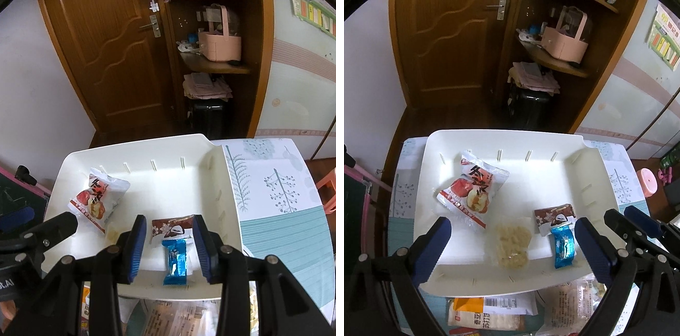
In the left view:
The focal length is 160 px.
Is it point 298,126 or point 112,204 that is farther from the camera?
point 298,126

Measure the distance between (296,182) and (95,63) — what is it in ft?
4.575

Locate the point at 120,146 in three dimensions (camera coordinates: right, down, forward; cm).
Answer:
(-8.6, -4.0, 27.9)

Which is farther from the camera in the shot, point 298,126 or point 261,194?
point 298,126

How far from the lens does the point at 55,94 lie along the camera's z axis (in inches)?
33.74

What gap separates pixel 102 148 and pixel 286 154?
16.50 inches

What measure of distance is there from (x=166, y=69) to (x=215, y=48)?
1.962ft

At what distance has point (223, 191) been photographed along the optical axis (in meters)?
0.226

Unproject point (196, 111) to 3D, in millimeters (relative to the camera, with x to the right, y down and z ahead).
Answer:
(181, -361, 957)

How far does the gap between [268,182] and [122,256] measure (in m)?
0.309

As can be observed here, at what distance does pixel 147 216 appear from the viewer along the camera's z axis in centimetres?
27.7

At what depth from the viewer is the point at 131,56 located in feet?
3.140

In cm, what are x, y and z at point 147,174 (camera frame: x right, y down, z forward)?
(-4.4, 1.4, 32.9)

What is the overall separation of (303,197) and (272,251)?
0.141m

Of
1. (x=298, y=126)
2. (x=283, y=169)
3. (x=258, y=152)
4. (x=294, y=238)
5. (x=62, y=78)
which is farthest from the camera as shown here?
(x=62, y=78)

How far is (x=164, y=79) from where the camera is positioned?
44.77 inches

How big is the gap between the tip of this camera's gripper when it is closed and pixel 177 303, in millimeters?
148

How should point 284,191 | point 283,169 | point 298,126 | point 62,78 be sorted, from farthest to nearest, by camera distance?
point 62,78 > point 298,126 > point 283,169 > point 284,191

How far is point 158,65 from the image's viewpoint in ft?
3.406

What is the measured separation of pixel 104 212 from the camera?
10.18 inches

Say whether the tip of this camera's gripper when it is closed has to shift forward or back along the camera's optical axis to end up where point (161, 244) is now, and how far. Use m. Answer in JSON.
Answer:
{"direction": "forward", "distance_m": 0.114}

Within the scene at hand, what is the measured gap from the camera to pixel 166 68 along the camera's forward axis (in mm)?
1058

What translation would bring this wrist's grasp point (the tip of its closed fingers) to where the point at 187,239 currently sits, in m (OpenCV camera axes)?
(0.029, 0.065, 0.100)

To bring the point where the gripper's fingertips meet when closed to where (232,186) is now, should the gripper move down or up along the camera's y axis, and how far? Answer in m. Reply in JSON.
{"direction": "up", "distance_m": 0.021}

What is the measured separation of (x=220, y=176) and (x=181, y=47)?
94.7cm

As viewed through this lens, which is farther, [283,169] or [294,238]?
[283,169]

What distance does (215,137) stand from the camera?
113.0cm
